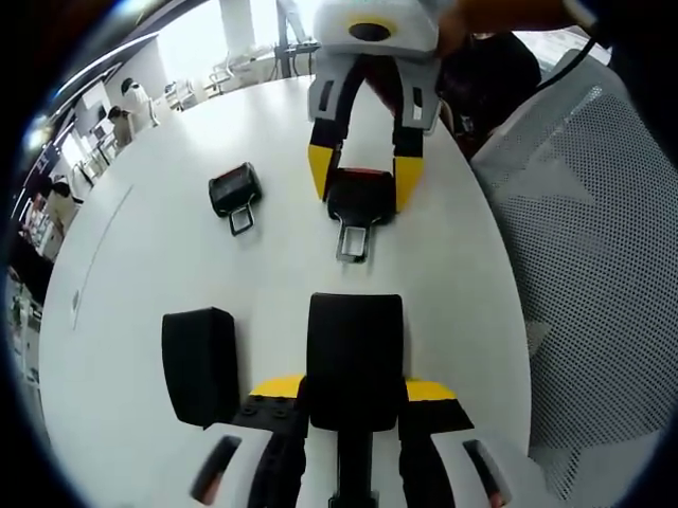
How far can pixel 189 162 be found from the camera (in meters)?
0.235

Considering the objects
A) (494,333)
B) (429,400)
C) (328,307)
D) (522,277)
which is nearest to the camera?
(429,400)

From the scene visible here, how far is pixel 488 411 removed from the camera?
104mm

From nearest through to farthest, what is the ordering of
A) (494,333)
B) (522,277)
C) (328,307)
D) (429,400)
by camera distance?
(429,400) → (328,307) → (494,333) → (522,277)

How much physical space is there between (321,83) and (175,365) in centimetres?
21.8

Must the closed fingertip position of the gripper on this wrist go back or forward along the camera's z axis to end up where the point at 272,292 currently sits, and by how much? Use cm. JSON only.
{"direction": "forward", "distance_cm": 2.9}

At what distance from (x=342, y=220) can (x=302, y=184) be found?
2.61 inches

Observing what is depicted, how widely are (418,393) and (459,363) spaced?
0.052m

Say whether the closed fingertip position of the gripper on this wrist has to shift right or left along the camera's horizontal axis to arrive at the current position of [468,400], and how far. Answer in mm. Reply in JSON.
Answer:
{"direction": "right", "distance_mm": 72}

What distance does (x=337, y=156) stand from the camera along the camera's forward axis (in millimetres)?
164

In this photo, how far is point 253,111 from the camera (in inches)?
11.83

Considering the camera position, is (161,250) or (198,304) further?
(161,250)

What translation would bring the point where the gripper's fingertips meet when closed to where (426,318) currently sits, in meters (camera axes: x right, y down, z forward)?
(0.046, -0.028, 0.020)

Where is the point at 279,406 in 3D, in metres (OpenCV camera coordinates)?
(-0.028, 0.055, 0.075)

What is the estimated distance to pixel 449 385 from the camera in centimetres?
11.5

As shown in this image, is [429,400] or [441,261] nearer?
[429,400]

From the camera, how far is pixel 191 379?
9.2 centimetres

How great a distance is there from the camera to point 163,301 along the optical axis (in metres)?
0.140

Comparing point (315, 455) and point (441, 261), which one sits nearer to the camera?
point (315, 455)

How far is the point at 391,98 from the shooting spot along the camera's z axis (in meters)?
0.150

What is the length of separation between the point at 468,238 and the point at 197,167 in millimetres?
326

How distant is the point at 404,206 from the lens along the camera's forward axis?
0.179 m

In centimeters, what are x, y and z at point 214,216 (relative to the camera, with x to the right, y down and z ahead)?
(-12.8, -5.1, 18.0)

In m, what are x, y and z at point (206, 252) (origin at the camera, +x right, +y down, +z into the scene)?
(-0.121, -0.015, 0.161)

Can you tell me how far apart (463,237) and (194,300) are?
219mm

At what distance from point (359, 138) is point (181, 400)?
29.6cm

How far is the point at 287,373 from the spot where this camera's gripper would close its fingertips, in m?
0.041
